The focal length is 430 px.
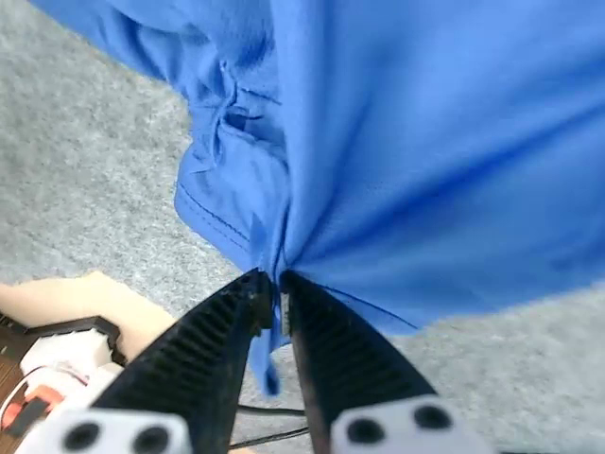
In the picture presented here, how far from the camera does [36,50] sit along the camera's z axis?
0.483ft

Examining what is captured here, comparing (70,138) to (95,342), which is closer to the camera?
(70,138)

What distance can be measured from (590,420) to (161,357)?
0.809 ft

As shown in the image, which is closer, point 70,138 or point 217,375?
point 217,375

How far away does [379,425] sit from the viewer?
7.4 cm

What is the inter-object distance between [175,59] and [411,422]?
11.9 cm

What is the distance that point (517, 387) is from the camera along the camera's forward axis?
222 millimetres

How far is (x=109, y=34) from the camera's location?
5.35 inches

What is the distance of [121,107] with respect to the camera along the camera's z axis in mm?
156

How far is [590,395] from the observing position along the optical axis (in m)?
0.219

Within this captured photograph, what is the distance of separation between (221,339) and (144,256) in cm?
11.5

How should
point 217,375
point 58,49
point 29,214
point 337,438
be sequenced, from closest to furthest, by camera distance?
point 337,438 < point 217,375 < point 58,49 < point 29,214

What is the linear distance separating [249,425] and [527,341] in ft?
0.606

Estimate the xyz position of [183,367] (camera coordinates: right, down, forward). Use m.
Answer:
(-0.024, 0.031, 0.092)

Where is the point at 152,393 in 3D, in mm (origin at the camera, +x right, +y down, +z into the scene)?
(-28, 33, 84)

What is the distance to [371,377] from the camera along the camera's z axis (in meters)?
0.088

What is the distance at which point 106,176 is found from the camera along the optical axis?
0.176 metres

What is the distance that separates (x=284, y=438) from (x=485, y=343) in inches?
6.26

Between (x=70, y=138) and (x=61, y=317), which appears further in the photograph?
(x=61, y=317)

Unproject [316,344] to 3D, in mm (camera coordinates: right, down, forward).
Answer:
(4, 28, 100)

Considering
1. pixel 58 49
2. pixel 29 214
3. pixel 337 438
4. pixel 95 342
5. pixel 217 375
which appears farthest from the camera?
pixel 95 342

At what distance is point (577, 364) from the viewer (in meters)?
0.206

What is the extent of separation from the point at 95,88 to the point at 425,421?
0.483 feet
